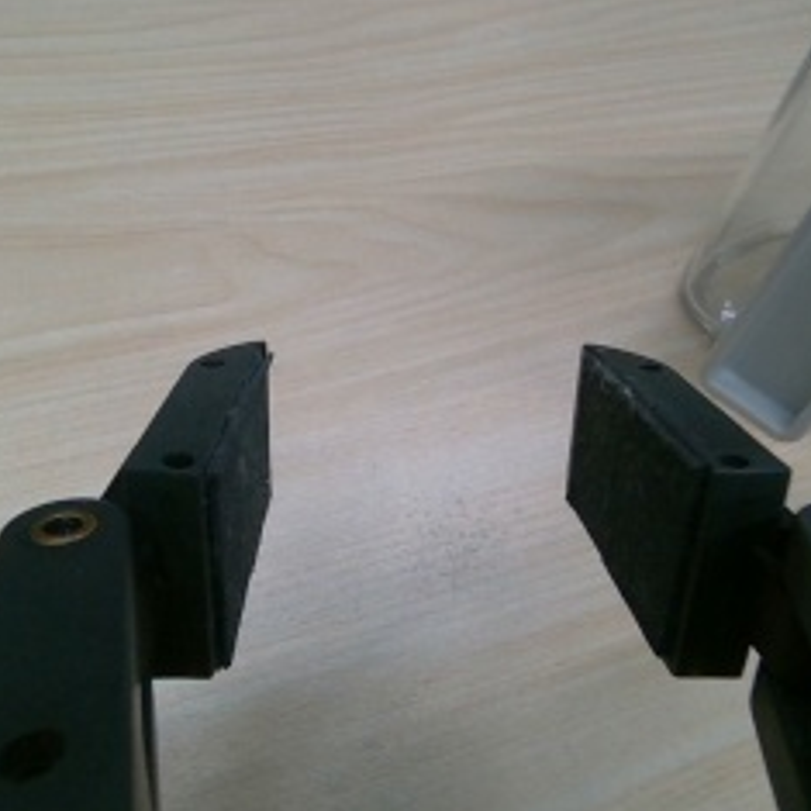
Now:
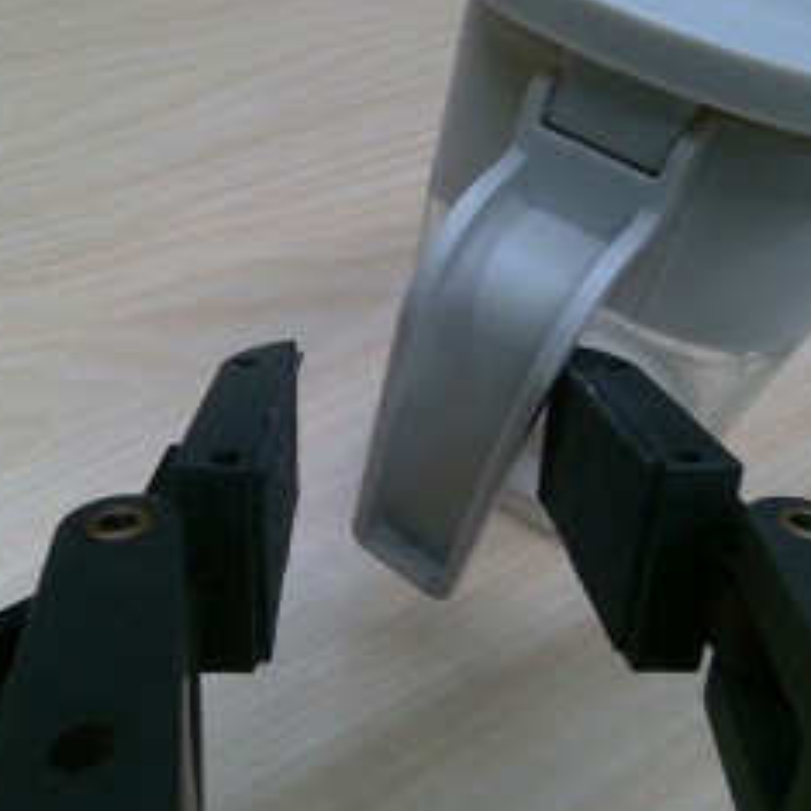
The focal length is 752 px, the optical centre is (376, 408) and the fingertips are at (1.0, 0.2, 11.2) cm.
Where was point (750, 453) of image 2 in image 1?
out of view
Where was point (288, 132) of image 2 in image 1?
[555, 65]
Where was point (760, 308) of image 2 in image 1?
out of view
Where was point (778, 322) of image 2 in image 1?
out of view
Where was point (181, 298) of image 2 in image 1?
[469, 187]
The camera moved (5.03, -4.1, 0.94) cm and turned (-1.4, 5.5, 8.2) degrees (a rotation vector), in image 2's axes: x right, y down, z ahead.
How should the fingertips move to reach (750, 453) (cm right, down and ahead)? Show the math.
Same point in image 1: out of view, so can't triangulate
Depth ≈ 19.2 cm
Right of the camera = (x - centre x) × depth / focal length = (750 - 376) × 19.2 / 752 = 9.5 cm
Down from the camera = (y - centre y) × depth / focal length = (453 - 408) × 19.2 / 752 = 1.1 cm
Offset = (right, down, depth) - fingertips = (9.5, 1.1, 19.2) - (1.0, 0.2, 11.2) = (8.5, 0.9, 8.0) cm
Between the fingers? no
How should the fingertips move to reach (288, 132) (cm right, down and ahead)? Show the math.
Same point in image 1: (555, 65)
Lens distortion: small
With the camera's turn undone = (555, 65) rotated by (1.4, -5.5, -8.2) degrees = (431, 31)
Parallax in x = 431 - 288 = 143 px
Pixels from centre = 431 - 376 = 55 px
Depth = (focal length × move right - pixels from centre × move ahead) / parallax = (752 × 5.03 - 55 × 0.94) / 143 = (3782.56 - 51.7) / 143 = 3730.86 / 143 = 26.1 cm
Right of the camera = (x - centre x) × depth / focal length = (288 - 376) × 26.1 / 752 = -3.1 cm
Down from the camera = (y - centre y) × depth / focal length = (132 - 408) × 26.1 / 752 = -9.6 cm
Offset = (right, down, depth) - fingertips = (-3.1, -9.6, 26.1) - (1.0, 0.2, 11.2) = (-4.1, -9.8, 14.9) cm
Between the fingers? no
